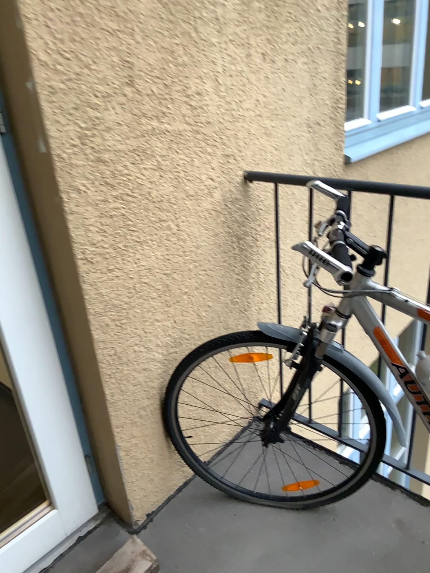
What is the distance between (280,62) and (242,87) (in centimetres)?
22

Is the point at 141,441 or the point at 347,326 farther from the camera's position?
the point at 347,326

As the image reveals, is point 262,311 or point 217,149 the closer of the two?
point 217,149

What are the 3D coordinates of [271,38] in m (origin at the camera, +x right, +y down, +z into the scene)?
(0.19, -0.80, 1.56)

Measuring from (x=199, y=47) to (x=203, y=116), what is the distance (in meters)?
0.19

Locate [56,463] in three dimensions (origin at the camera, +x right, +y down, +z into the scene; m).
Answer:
(-0.49, 0.56, 1.47)

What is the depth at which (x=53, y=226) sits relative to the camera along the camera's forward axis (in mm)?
1199

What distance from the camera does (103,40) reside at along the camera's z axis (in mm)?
1121

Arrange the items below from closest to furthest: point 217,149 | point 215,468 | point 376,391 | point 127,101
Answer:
point 127,101, point 376,391, point 217,149, point 215,468

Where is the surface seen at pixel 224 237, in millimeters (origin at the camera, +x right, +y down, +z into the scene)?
(34, -146, 1609)

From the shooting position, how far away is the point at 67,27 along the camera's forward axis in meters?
1.05

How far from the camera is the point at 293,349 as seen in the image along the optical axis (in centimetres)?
138

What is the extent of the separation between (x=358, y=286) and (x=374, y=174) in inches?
53.9

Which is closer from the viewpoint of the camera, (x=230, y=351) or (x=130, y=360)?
(x=130, y=360)

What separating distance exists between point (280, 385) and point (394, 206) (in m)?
1.14

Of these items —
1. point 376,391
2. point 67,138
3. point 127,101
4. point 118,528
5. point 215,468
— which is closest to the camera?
point 67,138

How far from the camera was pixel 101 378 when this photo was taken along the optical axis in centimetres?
137

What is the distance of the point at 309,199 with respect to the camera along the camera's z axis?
1786 millimetres

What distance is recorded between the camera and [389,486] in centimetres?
160

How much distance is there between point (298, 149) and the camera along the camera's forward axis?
1.82 m

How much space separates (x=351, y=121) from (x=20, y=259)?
76.2 inches

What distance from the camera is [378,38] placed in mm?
2516

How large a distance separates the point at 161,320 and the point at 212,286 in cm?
24
